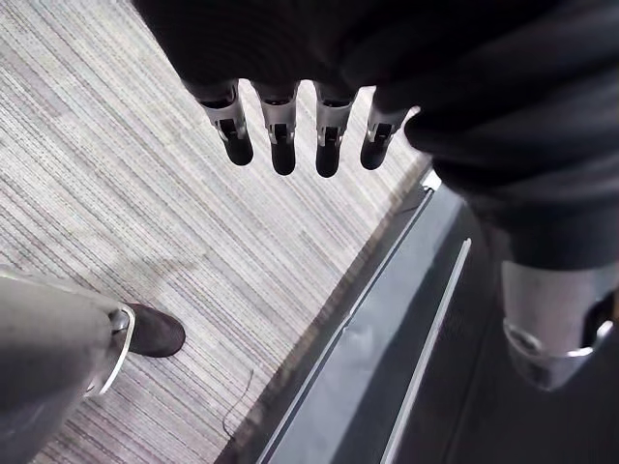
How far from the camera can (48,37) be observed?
482 millimetres

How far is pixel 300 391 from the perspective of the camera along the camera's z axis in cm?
44.2

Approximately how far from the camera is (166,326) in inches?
18.02

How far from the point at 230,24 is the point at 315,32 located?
0.019 metres

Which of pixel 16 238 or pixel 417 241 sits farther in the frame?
pixel 417 241

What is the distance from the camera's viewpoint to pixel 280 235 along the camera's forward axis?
0.623m

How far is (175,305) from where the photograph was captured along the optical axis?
500mm

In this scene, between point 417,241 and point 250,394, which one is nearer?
point 250,394

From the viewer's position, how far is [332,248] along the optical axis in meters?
0.686

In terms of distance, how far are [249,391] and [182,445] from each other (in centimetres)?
12.3

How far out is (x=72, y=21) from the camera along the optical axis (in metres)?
0.504

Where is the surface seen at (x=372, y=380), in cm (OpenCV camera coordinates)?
(9.5, 24.4, 51.2)

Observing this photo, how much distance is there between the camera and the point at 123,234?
0.482 metres

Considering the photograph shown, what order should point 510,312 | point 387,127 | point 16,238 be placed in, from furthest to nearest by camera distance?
point 16,238 → point 387,127 → point 510,312

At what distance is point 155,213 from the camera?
1.678 feet

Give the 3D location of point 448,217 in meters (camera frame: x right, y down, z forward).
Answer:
(0.324, -0.056, 0.732)

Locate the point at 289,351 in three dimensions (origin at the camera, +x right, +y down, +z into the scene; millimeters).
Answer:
(-56, 220, 583)

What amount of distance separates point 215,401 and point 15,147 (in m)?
0.503

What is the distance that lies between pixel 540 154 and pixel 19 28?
0.745 m

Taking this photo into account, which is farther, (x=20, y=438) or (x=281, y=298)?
(x=281, y=298)

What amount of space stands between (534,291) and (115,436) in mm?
564

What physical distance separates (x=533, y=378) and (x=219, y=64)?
13.0cm

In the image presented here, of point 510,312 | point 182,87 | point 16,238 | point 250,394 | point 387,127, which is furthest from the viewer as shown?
point 182,87
